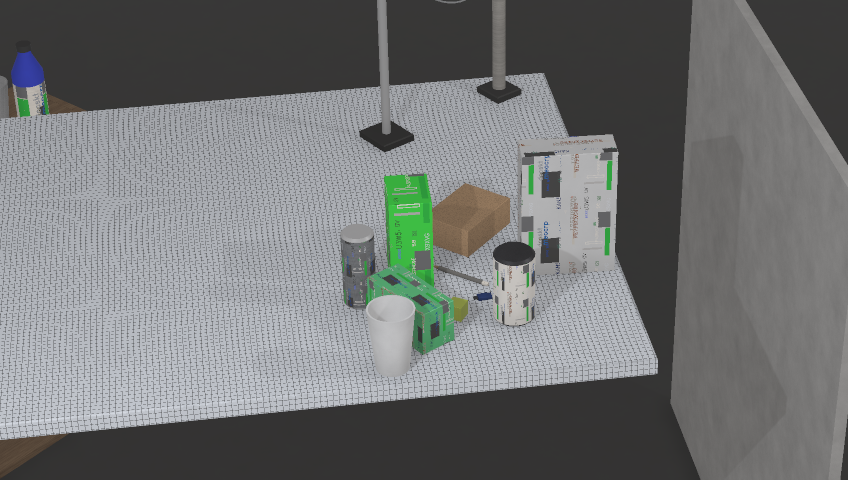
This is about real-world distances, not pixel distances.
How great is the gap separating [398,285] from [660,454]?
4.168 ft

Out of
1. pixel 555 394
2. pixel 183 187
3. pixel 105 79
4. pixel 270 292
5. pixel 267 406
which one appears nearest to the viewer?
pixel 267 406

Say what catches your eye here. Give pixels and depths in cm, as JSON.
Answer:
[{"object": "block", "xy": [460, 308], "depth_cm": 314.7}, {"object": "can", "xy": [357, 263], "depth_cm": 314.4}]

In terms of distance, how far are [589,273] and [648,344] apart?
0.215 m

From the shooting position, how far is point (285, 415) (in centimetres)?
434.7

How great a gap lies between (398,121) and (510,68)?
2005 millimetres

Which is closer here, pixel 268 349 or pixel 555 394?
pixel 268 349

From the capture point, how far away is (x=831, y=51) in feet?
18.758

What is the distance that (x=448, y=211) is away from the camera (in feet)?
10.965

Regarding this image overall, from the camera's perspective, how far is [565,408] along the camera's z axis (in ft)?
14.257

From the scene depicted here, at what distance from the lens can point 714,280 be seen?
3.861 metres

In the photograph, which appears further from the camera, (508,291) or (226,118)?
(226,118)

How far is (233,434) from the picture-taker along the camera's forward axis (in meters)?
4.295

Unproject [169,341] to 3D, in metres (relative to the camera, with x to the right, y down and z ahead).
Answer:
(-0.398, 0.159, 3.135)

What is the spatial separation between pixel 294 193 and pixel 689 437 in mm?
1161

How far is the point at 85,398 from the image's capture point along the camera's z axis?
3.015m

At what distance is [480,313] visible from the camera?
10.432 feet

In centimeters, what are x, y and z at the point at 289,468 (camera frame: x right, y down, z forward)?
(-28.2, 47.9, 419.4)
